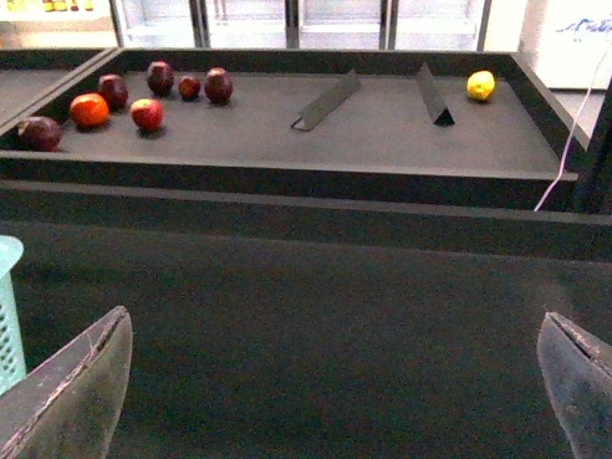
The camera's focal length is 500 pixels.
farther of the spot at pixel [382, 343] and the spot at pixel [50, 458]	the spot at pixel [382, 343]
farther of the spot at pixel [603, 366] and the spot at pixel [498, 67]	the spot at pixel [498, 67]
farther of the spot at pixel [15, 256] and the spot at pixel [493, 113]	the spot at pixel [493, 113]
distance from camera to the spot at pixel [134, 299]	70.4 centimetres
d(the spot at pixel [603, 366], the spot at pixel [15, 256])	49.7 centimetres
